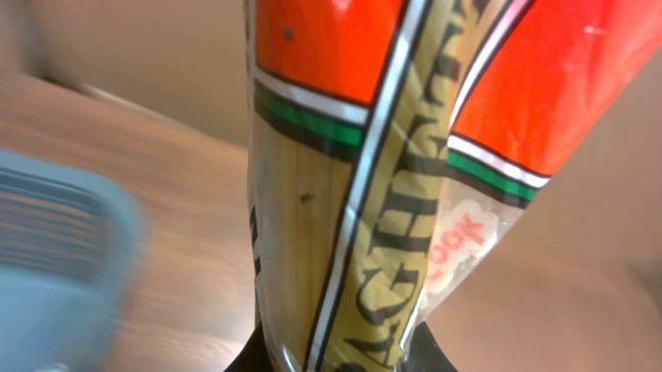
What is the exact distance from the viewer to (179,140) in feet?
2.273

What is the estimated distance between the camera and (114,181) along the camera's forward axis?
23.55 inches

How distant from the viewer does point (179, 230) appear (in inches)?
23.34

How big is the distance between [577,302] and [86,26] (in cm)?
125.2

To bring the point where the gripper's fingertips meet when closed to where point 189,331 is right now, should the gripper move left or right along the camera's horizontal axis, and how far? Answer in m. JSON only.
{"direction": "left", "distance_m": 0.219}

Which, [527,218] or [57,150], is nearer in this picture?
[57,150]

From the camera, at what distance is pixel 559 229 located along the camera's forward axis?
30.93 inches

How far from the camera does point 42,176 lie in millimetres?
562

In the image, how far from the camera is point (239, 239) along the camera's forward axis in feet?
2.044

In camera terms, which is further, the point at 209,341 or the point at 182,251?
the point at 182,251

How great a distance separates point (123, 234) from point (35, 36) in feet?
1.518

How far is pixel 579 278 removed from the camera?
0.894 metres

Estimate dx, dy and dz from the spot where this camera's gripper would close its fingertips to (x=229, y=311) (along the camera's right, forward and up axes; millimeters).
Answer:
(-168, 455, -171)

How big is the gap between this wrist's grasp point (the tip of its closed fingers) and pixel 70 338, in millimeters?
525

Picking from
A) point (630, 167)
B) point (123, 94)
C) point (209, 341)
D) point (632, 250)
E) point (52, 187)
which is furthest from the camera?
point (632, 250)

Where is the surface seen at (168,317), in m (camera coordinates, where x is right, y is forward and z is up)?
(-0.254, 0.516, -0.202)

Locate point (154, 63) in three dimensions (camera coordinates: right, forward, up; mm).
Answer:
(-342, 642, 238)

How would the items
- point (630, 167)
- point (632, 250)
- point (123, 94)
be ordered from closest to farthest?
point (630, 167), point (123, 94), point (632, 250)

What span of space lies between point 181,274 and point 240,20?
42.5 centimetres

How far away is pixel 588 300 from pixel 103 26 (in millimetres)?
1255

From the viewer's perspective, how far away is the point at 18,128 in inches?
23.22

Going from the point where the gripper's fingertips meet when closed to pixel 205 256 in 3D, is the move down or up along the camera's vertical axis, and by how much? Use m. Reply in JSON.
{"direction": "down", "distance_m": 0.088}

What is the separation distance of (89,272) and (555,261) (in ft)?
3.449

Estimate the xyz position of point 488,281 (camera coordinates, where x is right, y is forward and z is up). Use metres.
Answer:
(0.365, 0.779, -0.220)

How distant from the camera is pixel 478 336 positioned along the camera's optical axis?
2.264 ft

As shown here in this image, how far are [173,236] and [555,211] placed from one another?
78.6 centimetres

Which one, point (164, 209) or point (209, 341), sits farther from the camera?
point (164, 209)
